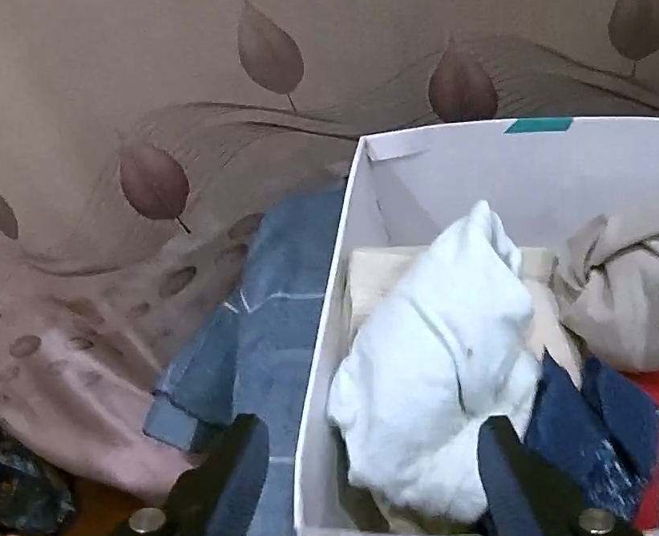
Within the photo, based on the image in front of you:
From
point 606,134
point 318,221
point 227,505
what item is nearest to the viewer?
point 227,505

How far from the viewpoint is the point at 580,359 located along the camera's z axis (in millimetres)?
199

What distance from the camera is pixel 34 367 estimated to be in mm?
527

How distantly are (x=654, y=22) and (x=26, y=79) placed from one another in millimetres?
493

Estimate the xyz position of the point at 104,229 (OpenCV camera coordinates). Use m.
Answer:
(-0.208, -0.037, 0.421)

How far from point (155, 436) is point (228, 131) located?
0.317 metres

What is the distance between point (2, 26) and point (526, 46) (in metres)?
0.416

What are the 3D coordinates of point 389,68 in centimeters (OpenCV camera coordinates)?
(4.5, -16.0, 37.1)

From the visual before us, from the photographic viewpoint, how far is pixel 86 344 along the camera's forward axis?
50.7 centimetres

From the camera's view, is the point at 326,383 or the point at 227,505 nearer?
the point at 227,505

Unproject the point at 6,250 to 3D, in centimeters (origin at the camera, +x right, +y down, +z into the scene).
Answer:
(-32.8, -2.1, 42.2)

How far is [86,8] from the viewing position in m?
0.310

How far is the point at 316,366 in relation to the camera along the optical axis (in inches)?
7.14

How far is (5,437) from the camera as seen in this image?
0.697m

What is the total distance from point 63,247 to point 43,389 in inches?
9.71

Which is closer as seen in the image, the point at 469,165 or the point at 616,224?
the point at 616,224

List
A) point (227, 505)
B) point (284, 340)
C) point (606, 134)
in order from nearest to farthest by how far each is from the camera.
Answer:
point (227, 505), point (606, 134), point (284, 340)

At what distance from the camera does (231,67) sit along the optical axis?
1.236 ft

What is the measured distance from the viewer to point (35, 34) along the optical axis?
12.25 inches

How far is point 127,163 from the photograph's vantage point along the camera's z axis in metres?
0.406

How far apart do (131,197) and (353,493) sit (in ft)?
1.114

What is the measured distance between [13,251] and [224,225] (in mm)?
222

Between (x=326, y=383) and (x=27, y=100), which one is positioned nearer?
(x=326, y=383)
